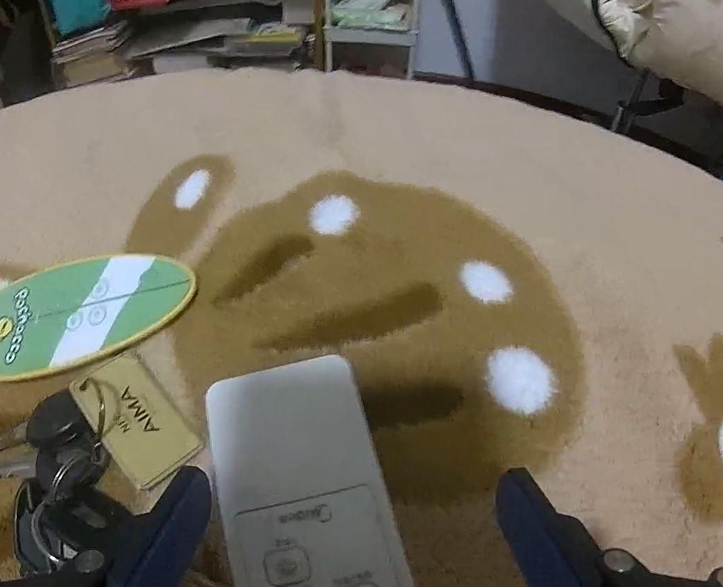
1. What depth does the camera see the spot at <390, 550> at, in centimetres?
Close to 10 centimetres.
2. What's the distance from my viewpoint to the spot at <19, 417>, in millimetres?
About 129 millimetres from the camera.
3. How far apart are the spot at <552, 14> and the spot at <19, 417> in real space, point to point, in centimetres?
It comes to 131 centimetres.
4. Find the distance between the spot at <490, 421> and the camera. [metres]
0.14 metres or so.
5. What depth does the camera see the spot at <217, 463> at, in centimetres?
The depth is 11 centimetres.
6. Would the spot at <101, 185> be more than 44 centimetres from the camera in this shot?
no
